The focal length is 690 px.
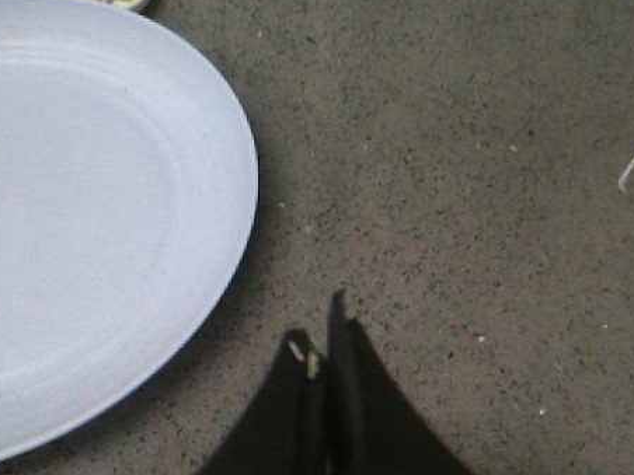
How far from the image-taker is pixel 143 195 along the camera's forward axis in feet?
0.996

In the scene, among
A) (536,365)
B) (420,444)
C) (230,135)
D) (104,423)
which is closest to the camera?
(420,444)

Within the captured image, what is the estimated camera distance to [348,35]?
370 mm

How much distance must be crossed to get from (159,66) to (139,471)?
0.588 feet

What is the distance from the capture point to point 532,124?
345 millimetres

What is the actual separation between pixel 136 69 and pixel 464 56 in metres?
0.172

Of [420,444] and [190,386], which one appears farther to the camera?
[190,386]

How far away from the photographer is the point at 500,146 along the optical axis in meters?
0.336

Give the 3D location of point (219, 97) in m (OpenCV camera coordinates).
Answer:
(-0.043, -0.063, 0.304)

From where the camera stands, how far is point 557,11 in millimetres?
394

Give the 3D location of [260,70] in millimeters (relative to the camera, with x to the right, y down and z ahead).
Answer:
(-29, -86, 351)

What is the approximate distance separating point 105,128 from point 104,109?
0.41 inches

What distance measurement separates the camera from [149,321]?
0.266 m

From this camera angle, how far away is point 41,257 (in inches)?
11.21

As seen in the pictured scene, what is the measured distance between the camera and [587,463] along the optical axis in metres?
0.259

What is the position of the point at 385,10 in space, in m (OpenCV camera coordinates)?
(0.038, -0.128, 0.383)

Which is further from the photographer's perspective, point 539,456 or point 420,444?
point 539,456

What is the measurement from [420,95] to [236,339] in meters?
0.160

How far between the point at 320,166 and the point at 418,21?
119 mm

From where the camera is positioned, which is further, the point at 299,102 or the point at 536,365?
the point at 299,102

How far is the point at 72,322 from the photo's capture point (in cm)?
27.0

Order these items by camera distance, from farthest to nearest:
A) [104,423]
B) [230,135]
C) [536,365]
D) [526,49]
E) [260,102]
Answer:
1. [526,49]
2. [260,102]
3. [230,135]
4. [536,365]
5. [104,423]

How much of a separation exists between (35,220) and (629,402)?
25.0 cm
